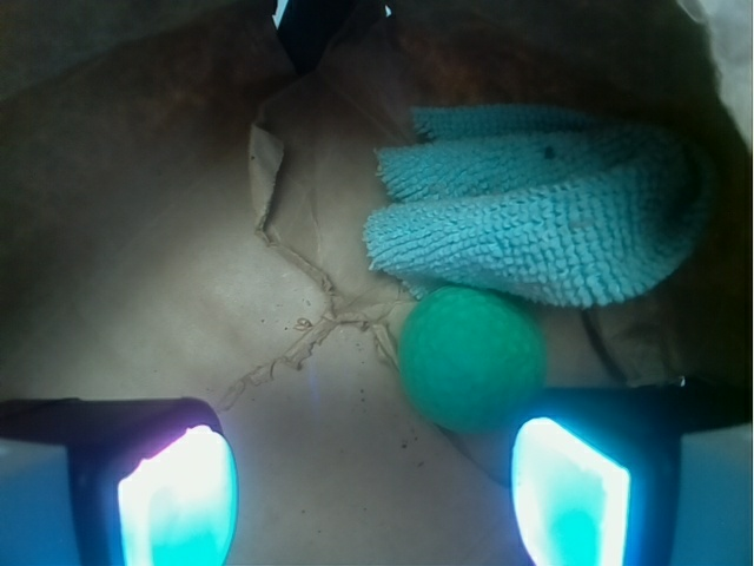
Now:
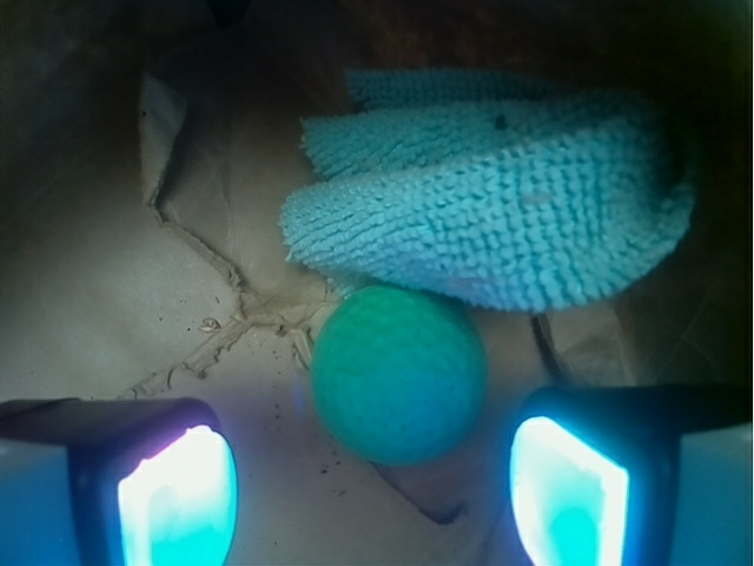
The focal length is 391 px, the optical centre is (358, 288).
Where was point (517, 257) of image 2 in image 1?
[569, 267]
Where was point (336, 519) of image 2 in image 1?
[415, 485]
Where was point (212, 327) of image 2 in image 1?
[305, 325]
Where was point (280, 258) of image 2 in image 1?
[362, 266]
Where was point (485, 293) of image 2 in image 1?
[544, 293]
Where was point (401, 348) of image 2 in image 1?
[474, 338]
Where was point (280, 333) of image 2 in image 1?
[363, 328]
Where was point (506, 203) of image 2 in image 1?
[558, 226]
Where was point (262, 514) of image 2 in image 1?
[353, 481]
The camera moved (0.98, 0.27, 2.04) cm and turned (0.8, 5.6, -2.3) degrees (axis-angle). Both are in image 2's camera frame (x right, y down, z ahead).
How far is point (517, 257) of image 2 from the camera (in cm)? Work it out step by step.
In image 1: (569, 267)
Lens distortion: small
With the camera's turn undone = (569, 267) rotated by (-0.8, -5.6, 2.3) degrees = (522, 281)
Disparity in y = 281 − 257 = 24 px
Pixels from centre = 281 − 288 = -7 px
Depth = (focal length × move down − pixels from centre × move ahead) ÷ disparity = (391 × 0.27 − (-7) × 2.04) ÷ 24 = (105.57 − (-14.28)) ÷ 24 = 119.85 ÷ 24 = 5.0 cm
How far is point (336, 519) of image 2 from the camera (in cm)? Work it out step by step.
In image 1: (415, 485)
Lens distortion: small
With the camera's turn undone = (415, 485) rotated by (-0.8, -5.6, 2.3) degrees = (369, 492)
Disparity in x = 369 − 336 = 33 px
Pixels from centre = 369 − 358 = 11 px
Depth = (focal length × move right − pixels from centre × move ahead) ÷ disparity = (391 × 0.98 − 11 × 2.04) ÷ 33 = (383.18 − 22.44) ÷ 33 = 360.74 ÷ 33 = 10.9 cm
